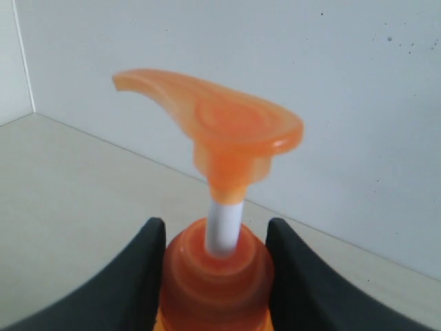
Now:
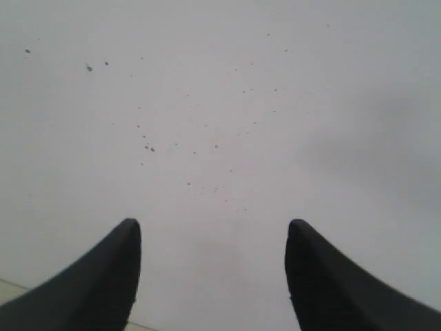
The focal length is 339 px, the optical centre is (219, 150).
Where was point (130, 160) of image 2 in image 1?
[310, 12]
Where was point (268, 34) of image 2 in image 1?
out of view
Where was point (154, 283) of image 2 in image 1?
[321, 179]
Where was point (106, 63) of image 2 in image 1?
out of view
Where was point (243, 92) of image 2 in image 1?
out of view
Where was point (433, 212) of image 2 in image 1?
out of view
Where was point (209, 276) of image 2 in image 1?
[400, 175]
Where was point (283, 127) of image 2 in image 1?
out of view
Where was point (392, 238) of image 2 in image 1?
out of view
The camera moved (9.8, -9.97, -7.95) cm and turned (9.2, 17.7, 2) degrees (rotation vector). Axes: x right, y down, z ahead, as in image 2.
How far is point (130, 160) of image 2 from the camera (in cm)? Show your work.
Match in image 1: (310, 12)
Lens distortion: small
Corrected for the turn = (310, 12) rotated by (-9.2, -17.7, -2) degrees = (198, 74)
Shift in y = 74 − 160 = -86 px
Pixels from centre = 74 − 150 = -76 px
Depth = (focal length × move down − pixels from centre × move ahead) ÷ shift = (339 × (-9.97) − (-76) × (-7.95)) ÷ (-86) = (-3379.83 − 604.2) ÷ (-86) = -3984.03 ÷ (-86) = 46.3 cm
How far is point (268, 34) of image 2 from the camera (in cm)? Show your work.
Match in image 1: out of view, so can't triangulate
Depth ≈ 38.4 cm
